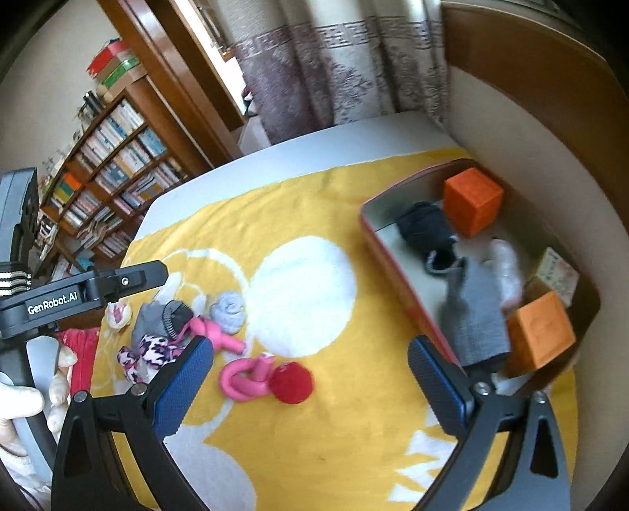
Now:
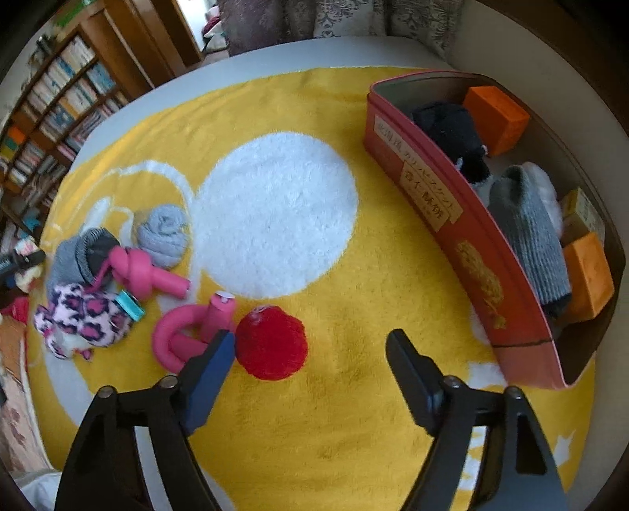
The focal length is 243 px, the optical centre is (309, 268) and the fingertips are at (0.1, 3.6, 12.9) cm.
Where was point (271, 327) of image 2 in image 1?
[292, 373]
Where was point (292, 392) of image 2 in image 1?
[304, 415]
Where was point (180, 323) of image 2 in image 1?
[239, 369]
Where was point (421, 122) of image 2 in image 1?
[401, 228]
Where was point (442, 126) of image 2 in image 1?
[415, 229]
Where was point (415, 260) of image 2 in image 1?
[391, 331]
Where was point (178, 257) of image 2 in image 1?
[238, 327]
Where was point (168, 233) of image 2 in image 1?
[232, 312]
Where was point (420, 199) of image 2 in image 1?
[395, 290]
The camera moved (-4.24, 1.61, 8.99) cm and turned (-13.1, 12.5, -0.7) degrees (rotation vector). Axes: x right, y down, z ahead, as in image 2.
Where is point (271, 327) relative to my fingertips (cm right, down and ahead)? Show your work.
Match in image 1: (292, 373)
Lens distortion: small
Corrected for the turn = (292, 373) rotated by (13.1, -12.5, 0.7) degrees = (239, 314)
Disparity in x = 239 - 271 = -32 px
Pixels from centre = 239 - 309 = -70 px
Depth = (focal length * move right - pixels from centre * move ahead) / disparity = (243 * (-4.24) - (-70) * 8.99) / (-32) = (-1030.32 - (-629.3)) / (-32) = -401.02 / (-32) = 12.5 cm
Right of the camera = (x - centre x) * depth / focal length = (271 - 309) * 12.5 / 243 = -2.0 cm
Down from the camera = (y - centre y) * depth / focal length = (327 - 268) * 12.5 / 243 = 3.0 cm
Offset = (right, down, depth) - fingertips = (-2.0, 3.0, 12.5) - (0.1, 3.6, 12.9) = (-2.1, -0.6, -0.4) cm
Would closing now pinch that exact spot? maybe
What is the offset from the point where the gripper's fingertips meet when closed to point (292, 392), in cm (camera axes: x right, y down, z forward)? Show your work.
Match in image 1: (304, 415)
Lens distortion: too large to triangulate
Depth by eye ~ 13.5 cm
Right of the camera ~ -1.0 cm
Down from the camera ~ 7.6 cm
Offset = (right, down, depth) - fingertips = (-1.0, 7.6, 13.5) - (0.1, 3.6, 12.9) = (-1.1, 4.0, 0.6) cm
Would closing now pinch that exact spot? no
